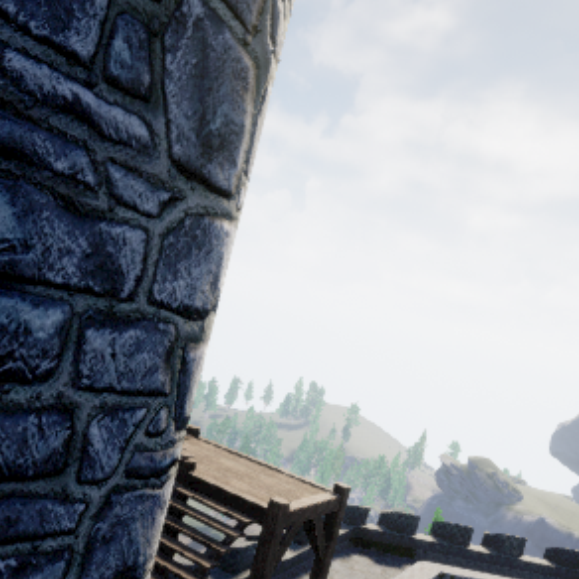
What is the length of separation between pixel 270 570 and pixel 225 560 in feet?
37.6

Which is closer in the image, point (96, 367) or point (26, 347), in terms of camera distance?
point (26, 347)

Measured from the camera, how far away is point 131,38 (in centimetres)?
251

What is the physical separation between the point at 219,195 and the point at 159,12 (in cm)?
93

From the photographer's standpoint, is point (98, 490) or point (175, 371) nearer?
point (98, 490)

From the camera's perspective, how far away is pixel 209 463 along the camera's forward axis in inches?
515

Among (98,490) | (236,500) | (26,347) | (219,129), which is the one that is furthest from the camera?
(236,500)

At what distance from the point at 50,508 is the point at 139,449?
1.93 feet

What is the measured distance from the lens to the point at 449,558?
33.4 m

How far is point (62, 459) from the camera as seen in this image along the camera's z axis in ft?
8.42

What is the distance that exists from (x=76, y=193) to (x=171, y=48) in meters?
0.81

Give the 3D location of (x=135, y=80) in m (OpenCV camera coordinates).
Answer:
(-0.65, -0.85, 2.57)

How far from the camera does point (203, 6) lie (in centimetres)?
287

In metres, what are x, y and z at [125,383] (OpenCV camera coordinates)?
(-0.78, 0.44, 2.86)

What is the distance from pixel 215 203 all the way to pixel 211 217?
0.07m

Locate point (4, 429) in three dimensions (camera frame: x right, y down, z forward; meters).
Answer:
(-1.10, 0.54, 2.25)

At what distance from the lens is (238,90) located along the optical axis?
10.6 ft

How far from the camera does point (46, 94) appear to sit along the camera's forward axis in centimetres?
218

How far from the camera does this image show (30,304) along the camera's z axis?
227 cm

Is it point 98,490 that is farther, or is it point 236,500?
point 236,500

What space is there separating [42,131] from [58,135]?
3.0 inches

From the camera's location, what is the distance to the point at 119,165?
8.45ft

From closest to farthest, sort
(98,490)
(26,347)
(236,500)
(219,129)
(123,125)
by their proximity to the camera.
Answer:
(26,347), (123,125), (98,490), (219,129), (236,500)
